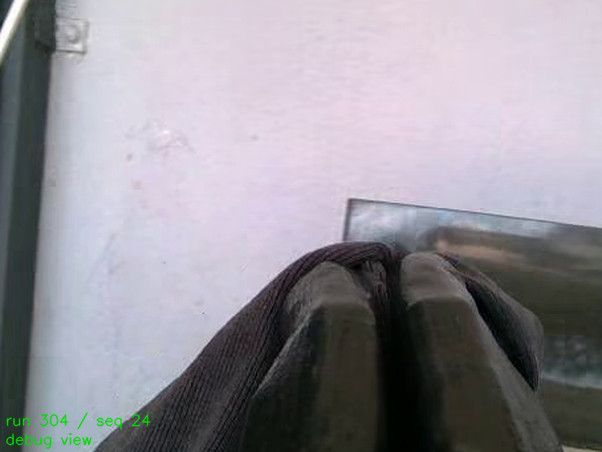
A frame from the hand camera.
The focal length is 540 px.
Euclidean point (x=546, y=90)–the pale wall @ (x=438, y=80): 10 centimetres
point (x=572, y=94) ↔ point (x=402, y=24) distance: 17 centimetres
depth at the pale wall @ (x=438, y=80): 50 centimetres
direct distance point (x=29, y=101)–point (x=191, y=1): 19 centimetres
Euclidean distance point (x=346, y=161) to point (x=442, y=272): 43 centimetres
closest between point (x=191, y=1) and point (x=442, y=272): point (x=442, y=272)
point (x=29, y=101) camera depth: 55 centimetres
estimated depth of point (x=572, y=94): 48 centimetres
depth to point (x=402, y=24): 50 centimetres
